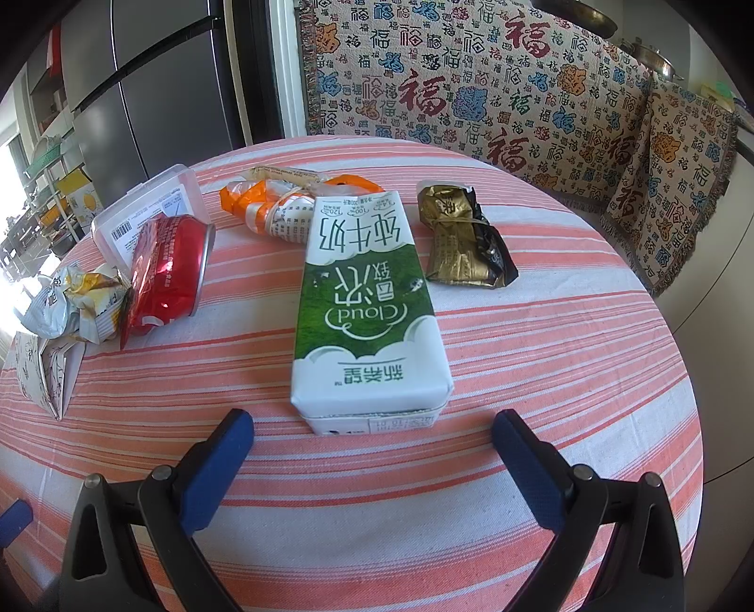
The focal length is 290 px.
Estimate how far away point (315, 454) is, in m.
0.099
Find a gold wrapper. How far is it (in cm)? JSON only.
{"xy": [464, 245], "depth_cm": 14.6}
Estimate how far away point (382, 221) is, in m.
0.124
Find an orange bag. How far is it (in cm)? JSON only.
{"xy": [264, 203], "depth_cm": 15.8}
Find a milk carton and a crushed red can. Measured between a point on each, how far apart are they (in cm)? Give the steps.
Milk carton: at (370, 301), depth ≈ 9.5 cm
Crushed red can: at (170, 271), depth ≈ 10.6 cm
Gap across the image ≈ 9.2 cm
Depth gap = 10.6 - 9.5 = 1.1 cm
Total distance = √(gap across the image² + depth gap²) = √(9.2² + 1.1²) = 9.3 cm
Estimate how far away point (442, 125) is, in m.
0.571
